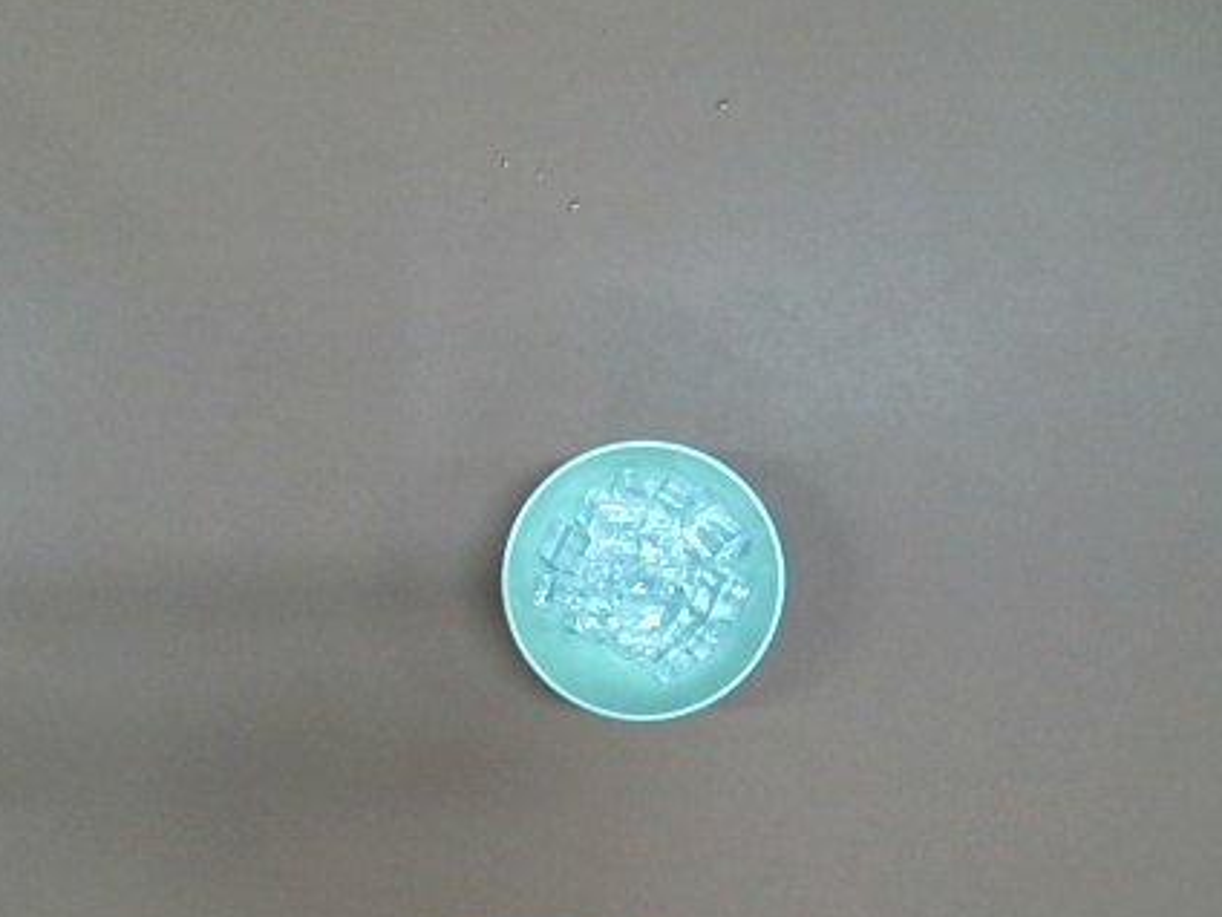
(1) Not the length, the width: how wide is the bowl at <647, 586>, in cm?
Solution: 13.8
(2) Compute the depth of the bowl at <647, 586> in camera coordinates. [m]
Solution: 0.561
